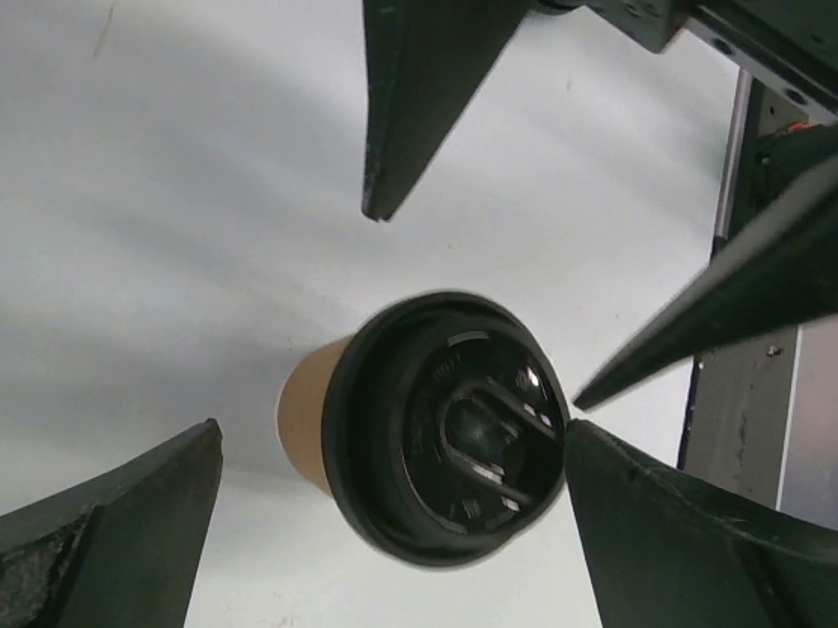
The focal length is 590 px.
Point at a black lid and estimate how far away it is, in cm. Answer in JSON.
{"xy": [443, 437], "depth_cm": 17.0}
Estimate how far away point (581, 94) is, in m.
0.355
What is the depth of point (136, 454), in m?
0.223
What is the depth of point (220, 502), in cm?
23.9
